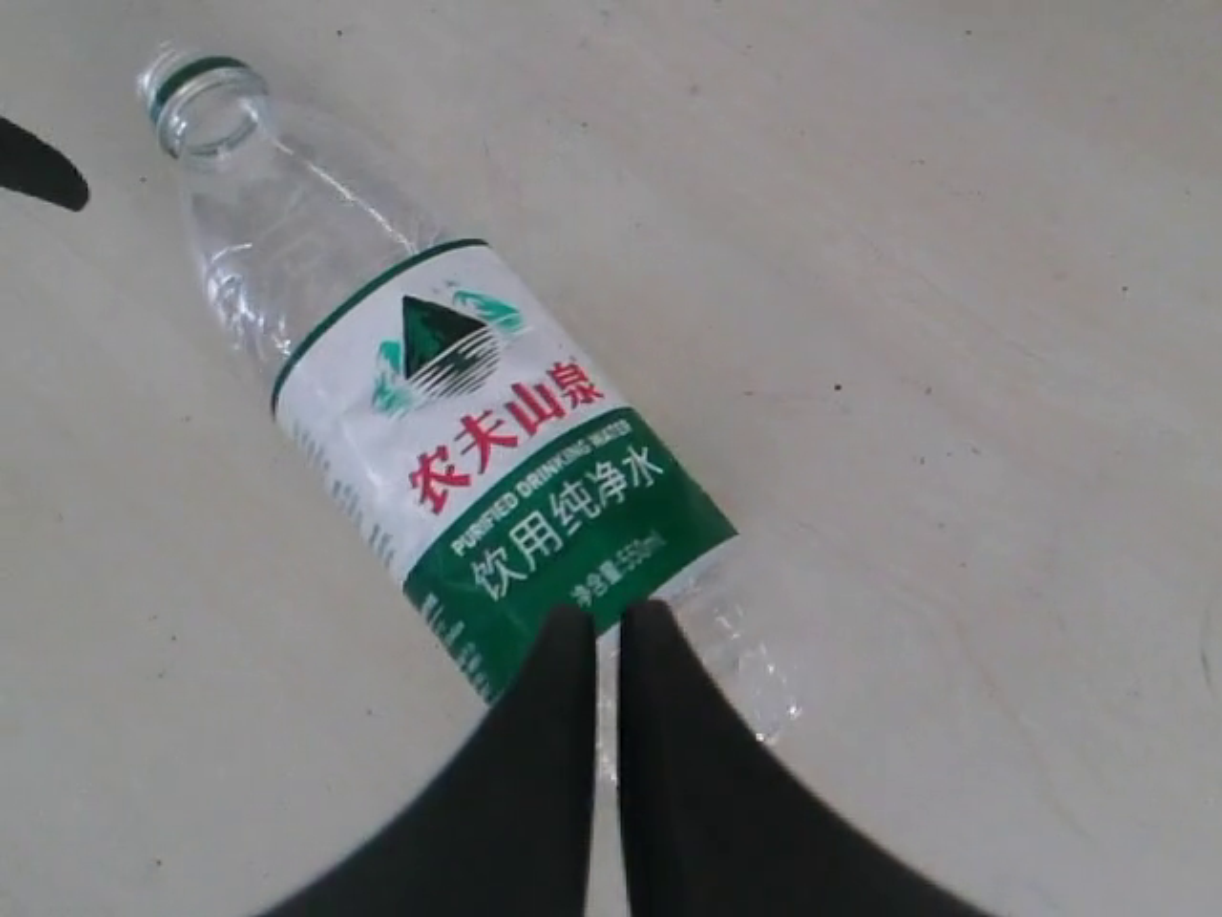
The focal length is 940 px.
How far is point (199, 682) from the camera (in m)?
0.267
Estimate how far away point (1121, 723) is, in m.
0.214
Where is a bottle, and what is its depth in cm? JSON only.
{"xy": [489, 463], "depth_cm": 19.2}
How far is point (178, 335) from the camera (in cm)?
28.5
